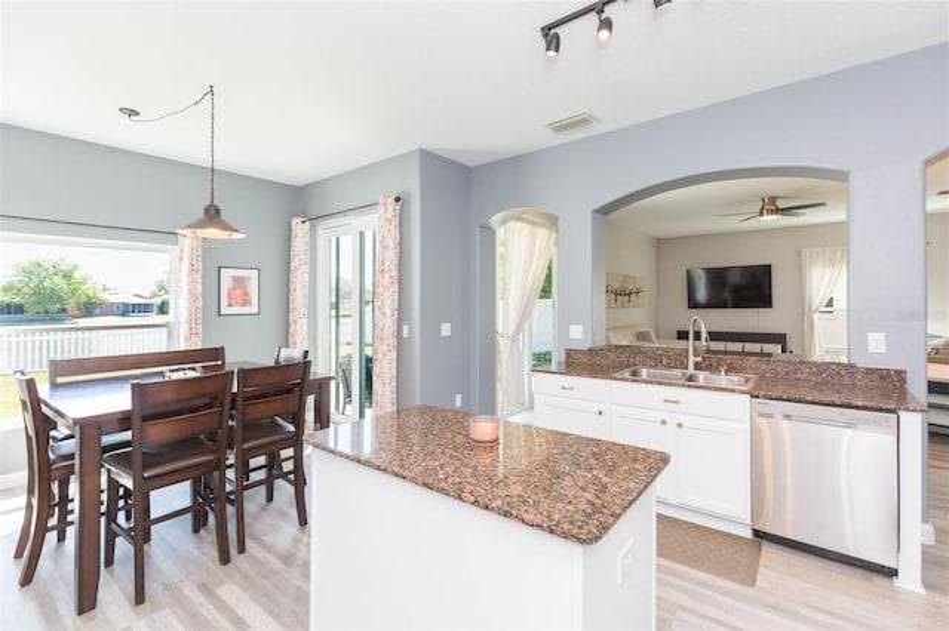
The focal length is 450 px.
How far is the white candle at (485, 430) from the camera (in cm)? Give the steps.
Edges: (468, 429), (499, 429)
Real span ≈ 10.7 cm
Apparent span = 499 - 468 = 31 px
Distance from the camera = focal length * real span / apparent span = 450 * 10.7 / 31 = 155.3 cm
